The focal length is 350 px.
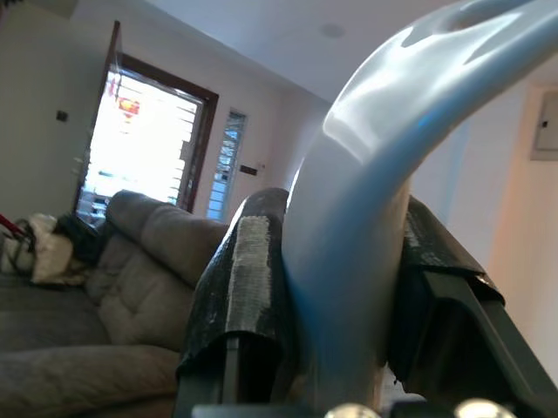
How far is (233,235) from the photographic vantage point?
2.55 inches

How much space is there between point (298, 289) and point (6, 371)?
1.034 meters

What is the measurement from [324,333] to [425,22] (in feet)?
0.197

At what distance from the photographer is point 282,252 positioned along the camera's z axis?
0.062 metres

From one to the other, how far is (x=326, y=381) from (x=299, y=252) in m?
0.024

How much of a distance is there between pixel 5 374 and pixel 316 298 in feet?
3.381

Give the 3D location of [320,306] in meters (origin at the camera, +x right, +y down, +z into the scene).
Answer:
(0.007, 0.017, 0.060)

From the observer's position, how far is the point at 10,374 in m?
0.797

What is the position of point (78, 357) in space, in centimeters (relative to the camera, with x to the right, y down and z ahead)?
(-50.5, 37.9, 87.0)

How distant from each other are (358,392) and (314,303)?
20 millimetres

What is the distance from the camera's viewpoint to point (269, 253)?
0.198 feet

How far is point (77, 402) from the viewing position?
31.91 inches

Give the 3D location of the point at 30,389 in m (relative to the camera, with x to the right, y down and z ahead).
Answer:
(-0.559, 0.413, 0.786)

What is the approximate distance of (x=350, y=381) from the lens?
6.4 centimetres

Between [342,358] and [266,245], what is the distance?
0.025 metres

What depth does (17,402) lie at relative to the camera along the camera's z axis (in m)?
0.765

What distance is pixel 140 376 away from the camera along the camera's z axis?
0.914 m

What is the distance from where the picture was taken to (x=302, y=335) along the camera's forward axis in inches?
2.39
